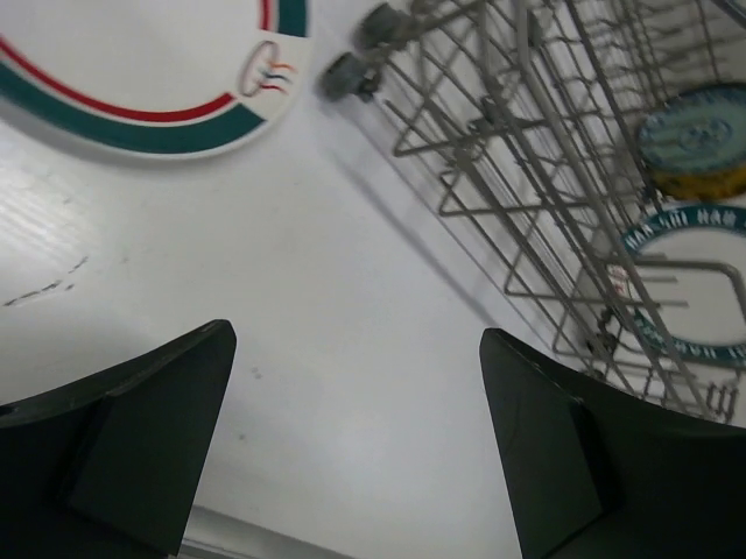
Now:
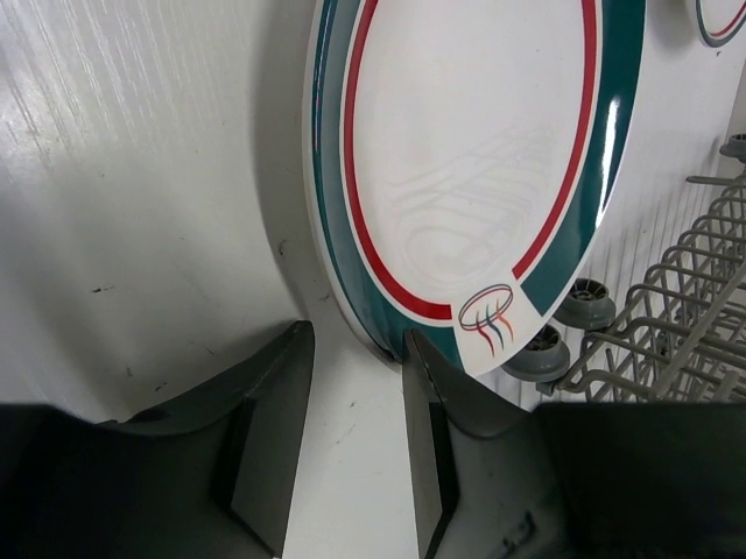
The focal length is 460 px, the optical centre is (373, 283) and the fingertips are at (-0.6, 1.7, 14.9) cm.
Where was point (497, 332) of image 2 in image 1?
[279, 77]
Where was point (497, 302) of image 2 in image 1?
[264, 59]
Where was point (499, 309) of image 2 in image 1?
[270, 61]
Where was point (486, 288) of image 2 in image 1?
[246, 57]
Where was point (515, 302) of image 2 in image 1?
[281, 46]
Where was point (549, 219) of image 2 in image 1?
out of view
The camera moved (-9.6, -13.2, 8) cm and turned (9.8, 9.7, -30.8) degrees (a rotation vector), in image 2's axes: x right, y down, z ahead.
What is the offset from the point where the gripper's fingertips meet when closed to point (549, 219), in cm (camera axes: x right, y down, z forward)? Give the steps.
Match in image 1: out of view, so can't triangulate
Depth: about 22.1 cm
Right of the camera = (x - centre x) * depth / focal length = (549 - 373) * 22.1 / 460 = 8.5 cm
Down from the camera = (y - centre y) * depth / focal length = (219 - 283) * 22.1 / 460 = -3.1 cm
Offset = (right, down, depth) - fingertips = (8.5, -3.1, 22.1) - (-0.6, 1.7, 14.9) = (9.1, -4.8, 7.2) cm
Between the fingers? no
